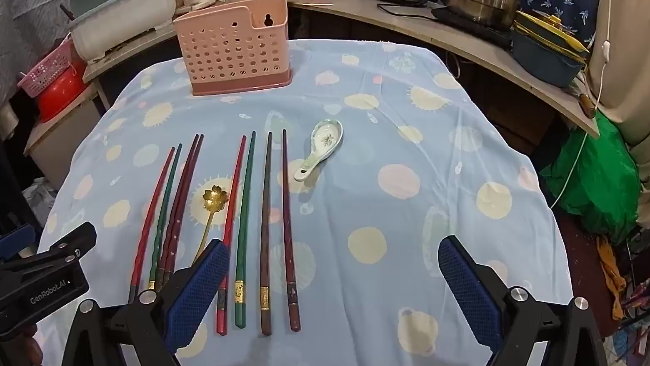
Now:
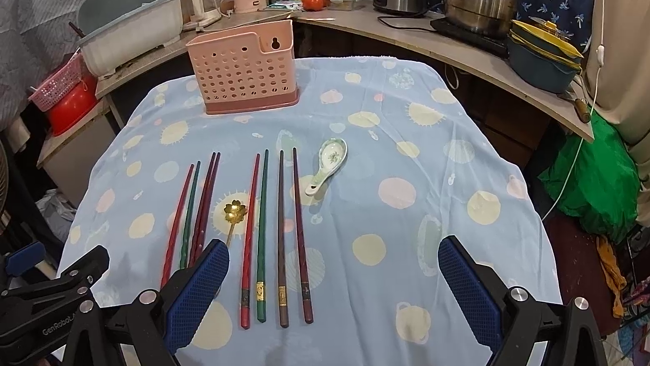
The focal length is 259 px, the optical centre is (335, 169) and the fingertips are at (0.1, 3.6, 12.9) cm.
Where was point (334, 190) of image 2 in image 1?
[328, 176]
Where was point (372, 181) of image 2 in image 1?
[371, 167]
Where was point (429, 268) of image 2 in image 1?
[435, 268]
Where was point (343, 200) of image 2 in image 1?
[338, 188]
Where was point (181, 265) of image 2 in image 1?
[154, 258]
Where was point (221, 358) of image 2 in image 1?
out of view
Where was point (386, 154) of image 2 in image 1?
[387, 138]
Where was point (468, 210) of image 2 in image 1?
[477, 203]
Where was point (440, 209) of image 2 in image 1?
[447, 201]
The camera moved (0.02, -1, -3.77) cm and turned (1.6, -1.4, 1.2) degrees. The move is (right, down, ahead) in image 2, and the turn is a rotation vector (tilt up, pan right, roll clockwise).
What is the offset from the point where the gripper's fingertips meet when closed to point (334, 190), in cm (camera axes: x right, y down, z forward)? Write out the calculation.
In image 1: (328, 176)
Lens distortion: small
With the camera's turn undone = (328, 176) rotated by (-1.6, 1.4, -1.2) degrees = (335, 183)
Shift in y = 183 - 190 = -7 px, too small to triangulate
Estimated depth ~ 31.6 cm
Right of the camera = (x - centre x) * depth / focal length = (334 - 335) * 31.6 / 259 = -0.1 cm
Down from the camera = (y - centre y) * depth / focal length = (190 - 169) * 31.6 / 259 = 2.6 cm
From the fingertips = (right, down, depth) - fingertips = (-0.1, 2.6, 31.6) - (0.1, 3.6, 12.9) = (-0.2, -1.0, 18.7) cm
Would closing now pinch that exact spot? no
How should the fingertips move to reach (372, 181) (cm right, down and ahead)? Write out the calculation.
In image 1: (371, 167)
Lens distortion: small
With the camera's turn undone = (371, 167) rotated by (-1.6, 1.4, -1.2) degrees = (378, 173)
Shift in y = 173 - 181 = -8 px, too small to triangulate
Estimated depth ~ 32.3 cm
Right of the camera = (x - centre x) * depth / focal length = (372 - 335) * 32.3 / 259 = 4.6 cm
Down from the camera = (y - centre y) * depth / focal length = (181 - 169) * 32.3 / 259 = 1.5 cm
From the fingertips = (right, down, depth) - fingertips = (4.6, 1.5, 32.3) - (0.1, 3.6, 12.9) = (4.5, -2.1, 19.4) cm
Would closing now pinch that exact spot? no
